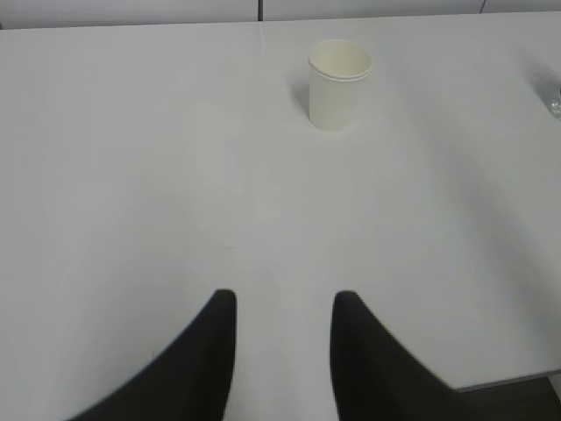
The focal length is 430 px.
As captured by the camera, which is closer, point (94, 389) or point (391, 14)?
point (94, 389)

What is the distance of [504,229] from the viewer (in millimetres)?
434

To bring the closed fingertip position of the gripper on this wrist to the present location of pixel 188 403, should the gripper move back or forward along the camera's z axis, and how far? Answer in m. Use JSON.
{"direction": "back", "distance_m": 0.051}

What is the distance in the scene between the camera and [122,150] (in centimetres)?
48.0

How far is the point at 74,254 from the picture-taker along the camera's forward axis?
392 mm

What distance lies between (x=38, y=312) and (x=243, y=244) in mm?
178

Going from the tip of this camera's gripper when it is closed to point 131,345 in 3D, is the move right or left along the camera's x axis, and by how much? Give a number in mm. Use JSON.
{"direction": "left", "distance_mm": 120}

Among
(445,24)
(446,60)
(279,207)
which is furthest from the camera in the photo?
(445,24)

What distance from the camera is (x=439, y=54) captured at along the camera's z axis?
25.30 inches

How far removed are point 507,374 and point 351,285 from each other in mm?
137

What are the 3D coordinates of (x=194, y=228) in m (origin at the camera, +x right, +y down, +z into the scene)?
(-0.083, 0.031, 0.417)

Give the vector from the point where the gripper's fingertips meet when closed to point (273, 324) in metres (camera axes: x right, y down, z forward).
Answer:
(-0.008, 0.071, 0.238)

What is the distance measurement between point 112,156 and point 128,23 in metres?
0.304

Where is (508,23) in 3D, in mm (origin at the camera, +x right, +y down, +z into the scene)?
(376, -284, 716)

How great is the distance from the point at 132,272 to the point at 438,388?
0.347 meters

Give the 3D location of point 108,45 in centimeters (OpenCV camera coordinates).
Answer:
(-24.4, -21.4, 61.8)

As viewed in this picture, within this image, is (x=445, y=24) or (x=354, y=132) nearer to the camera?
(x=354, y=132)

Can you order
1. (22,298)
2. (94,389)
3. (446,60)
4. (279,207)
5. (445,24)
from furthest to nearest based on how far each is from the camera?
(445,24), (446,60), (279,207), (22,298), (94,389)

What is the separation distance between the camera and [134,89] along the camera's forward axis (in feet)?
1.817

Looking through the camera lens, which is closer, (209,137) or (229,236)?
(229,236)

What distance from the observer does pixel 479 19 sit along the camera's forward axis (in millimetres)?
720

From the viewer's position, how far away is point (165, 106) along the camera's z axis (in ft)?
1.754

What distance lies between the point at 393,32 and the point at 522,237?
39.5 cm

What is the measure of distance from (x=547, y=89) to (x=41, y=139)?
649 mm

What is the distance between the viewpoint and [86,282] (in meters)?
0.374

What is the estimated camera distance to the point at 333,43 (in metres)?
0.498

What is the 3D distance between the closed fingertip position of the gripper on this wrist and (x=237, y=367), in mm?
238
